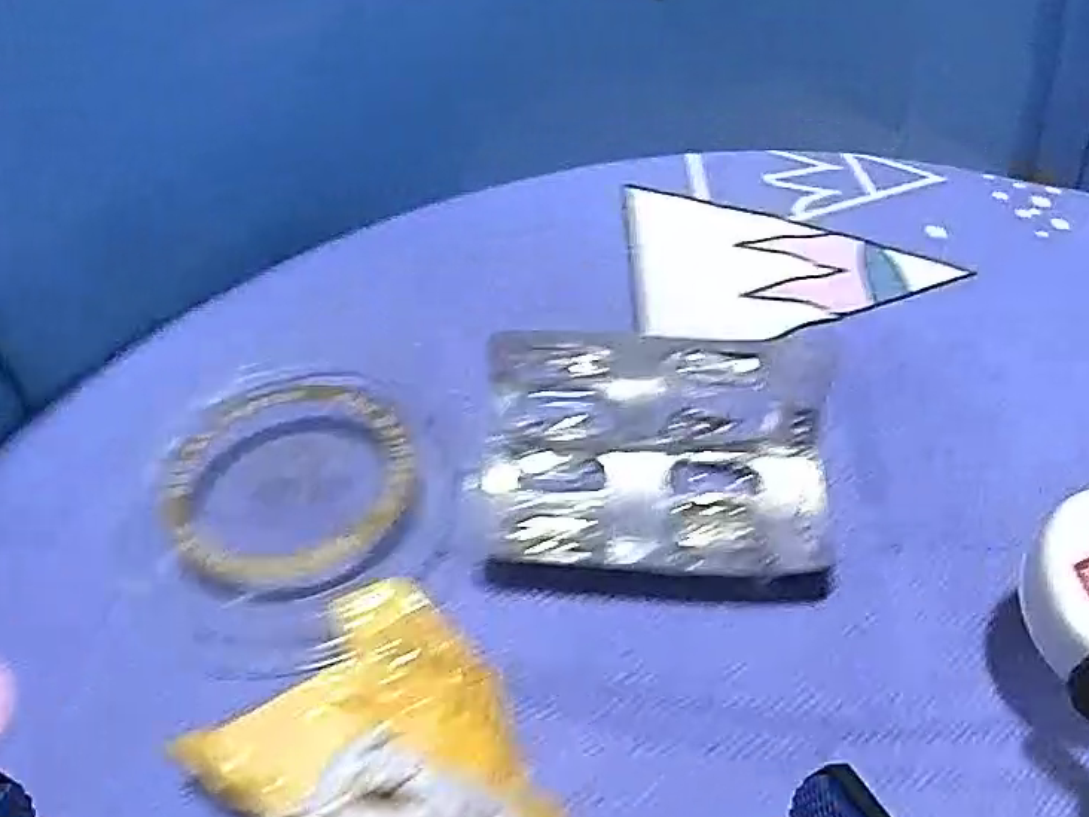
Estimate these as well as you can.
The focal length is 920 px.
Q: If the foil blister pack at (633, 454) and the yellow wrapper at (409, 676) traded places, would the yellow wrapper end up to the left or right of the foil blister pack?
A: Right.
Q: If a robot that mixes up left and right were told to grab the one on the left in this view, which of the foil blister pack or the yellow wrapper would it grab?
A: The foil blister pack.
